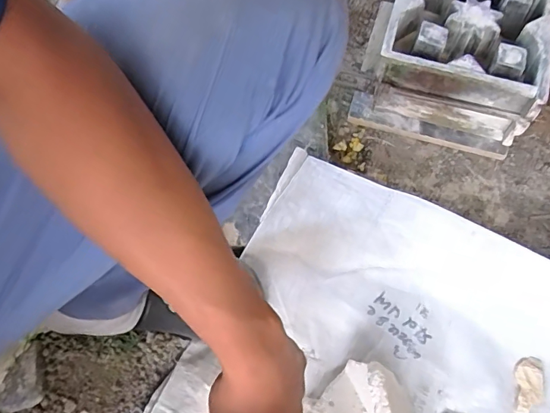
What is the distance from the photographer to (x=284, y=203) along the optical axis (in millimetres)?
636

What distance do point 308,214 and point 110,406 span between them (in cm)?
34.1

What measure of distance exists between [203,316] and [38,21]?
0.203 m

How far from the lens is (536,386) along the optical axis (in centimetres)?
54.9

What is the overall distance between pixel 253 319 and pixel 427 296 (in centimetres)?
35.5

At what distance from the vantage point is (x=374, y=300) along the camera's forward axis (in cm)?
60.5

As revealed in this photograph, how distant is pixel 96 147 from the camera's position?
281mm

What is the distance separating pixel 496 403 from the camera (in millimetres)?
553

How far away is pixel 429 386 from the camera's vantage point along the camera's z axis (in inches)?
22.19

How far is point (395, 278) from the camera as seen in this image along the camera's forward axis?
614mm

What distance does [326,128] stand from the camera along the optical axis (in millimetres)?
696

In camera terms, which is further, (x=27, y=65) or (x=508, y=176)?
(x=508, y=176)

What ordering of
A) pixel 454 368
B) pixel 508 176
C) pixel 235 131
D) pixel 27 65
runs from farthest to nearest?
pixel 508 176
pixel 454 368
pixel 235 131
pixel 27 65

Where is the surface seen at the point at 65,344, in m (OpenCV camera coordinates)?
(-0.255, 0.170, 0.587)

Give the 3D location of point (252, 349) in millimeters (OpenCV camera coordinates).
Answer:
(-15, 104, 331)

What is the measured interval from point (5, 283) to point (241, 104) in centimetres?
21.3

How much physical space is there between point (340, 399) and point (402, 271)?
0.188m

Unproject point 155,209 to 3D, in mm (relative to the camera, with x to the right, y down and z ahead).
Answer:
(-75, 2, 297)

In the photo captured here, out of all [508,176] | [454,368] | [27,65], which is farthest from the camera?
[508,176]

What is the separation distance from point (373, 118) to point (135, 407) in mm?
518

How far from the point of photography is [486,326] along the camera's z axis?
586mm

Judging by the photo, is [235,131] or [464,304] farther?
[464,304]

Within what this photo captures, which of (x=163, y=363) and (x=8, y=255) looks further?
(x=163, y=363)
